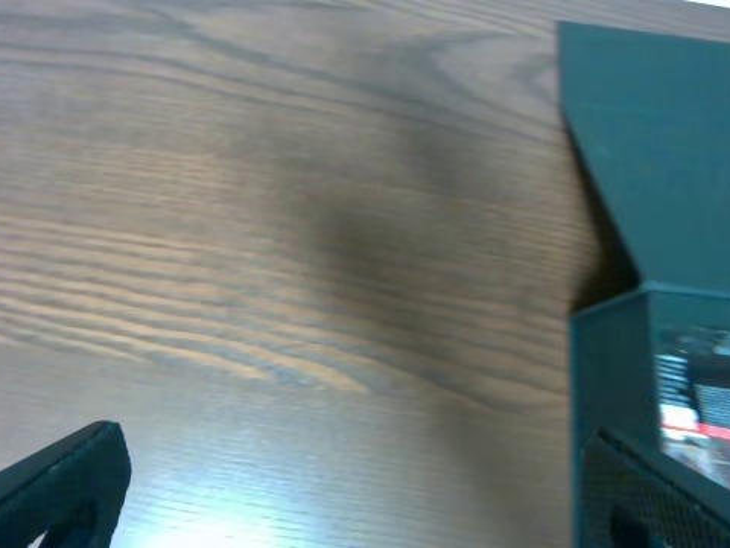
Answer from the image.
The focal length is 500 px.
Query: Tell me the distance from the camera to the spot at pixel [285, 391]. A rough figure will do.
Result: 303 mm
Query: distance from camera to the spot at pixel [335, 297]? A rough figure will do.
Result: 322 mm
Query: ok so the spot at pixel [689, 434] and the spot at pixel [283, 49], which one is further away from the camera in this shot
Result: the spot at pixel [283, 49]
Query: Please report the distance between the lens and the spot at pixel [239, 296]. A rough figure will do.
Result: 316 mm
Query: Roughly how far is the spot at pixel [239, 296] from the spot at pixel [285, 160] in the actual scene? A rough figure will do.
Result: 101 mm
